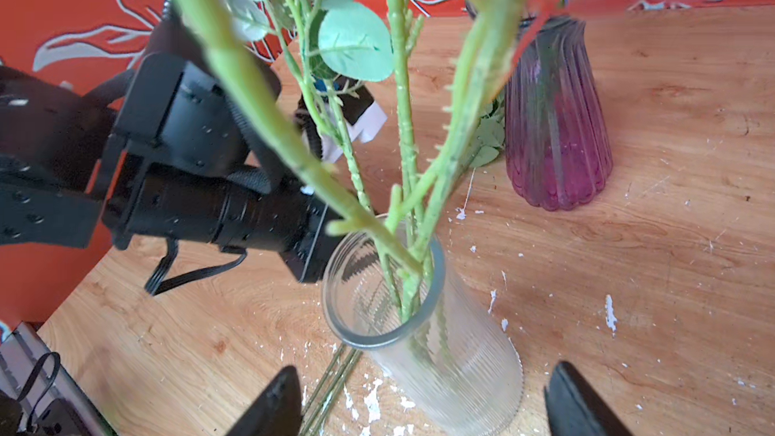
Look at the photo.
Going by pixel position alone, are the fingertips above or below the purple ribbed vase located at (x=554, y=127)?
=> below
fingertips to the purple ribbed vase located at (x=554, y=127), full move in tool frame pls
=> 11 centimeters to the right / 4 centimeters down / 25 centimeters forward
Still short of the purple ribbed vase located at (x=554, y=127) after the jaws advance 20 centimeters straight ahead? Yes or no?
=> yes
